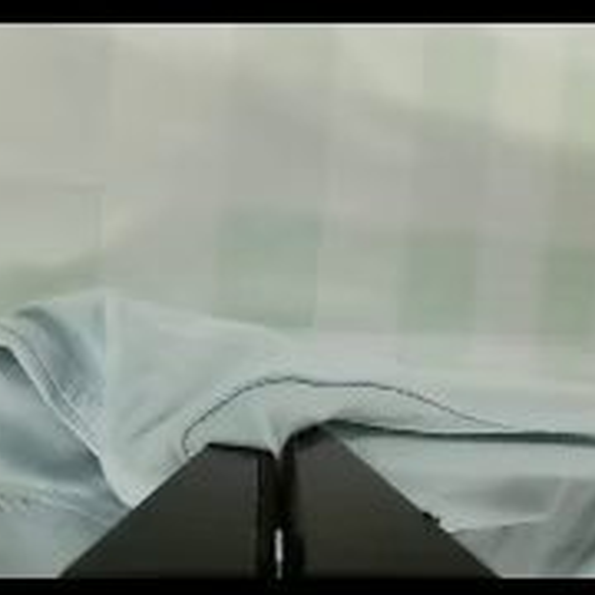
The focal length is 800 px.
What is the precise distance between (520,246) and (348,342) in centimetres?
9.6

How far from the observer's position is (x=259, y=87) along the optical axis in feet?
0.860

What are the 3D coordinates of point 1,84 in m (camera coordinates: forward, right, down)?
(0.219, -0.081, -0.059)

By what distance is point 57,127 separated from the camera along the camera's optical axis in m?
0.228

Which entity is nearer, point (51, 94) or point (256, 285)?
point (51, 94)

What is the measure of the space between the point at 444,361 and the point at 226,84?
137 mm

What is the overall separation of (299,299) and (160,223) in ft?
0.187

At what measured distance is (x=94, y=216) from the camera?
0.236 m

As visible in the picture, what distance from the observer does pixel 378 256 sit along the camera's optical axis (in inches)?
11.53

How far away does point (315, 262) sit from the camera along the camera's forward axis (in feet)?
0.913

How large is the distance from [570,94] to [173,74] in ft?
0.605

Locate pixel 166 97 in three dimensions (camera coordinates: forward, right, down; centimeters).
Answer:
(24.5, -4.0, -6.2)

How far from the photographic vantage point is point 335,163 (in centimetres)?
28.0

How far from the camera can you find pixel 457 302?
317 mm

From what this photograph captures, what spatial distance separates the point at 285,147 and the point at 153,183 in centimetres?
5.0

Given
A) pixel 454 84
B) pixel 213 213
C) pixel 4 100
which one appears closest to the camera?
pixel 4 100

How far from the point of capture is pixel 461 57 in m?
0.309

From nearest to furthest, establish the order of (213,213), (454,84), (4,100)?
(4,100) → (213,213) → (454,84)

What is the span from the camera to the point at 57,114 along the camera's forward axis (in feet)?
0.748

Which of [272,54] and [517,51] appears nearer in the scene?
[272,54]

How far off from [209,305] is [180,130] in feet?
0.184

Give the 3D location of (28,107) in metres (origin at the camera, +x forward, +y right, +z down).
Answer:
(0.223, -0.076, -0.053)

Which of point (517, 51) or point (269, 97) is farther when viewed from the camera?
point (517, 51)
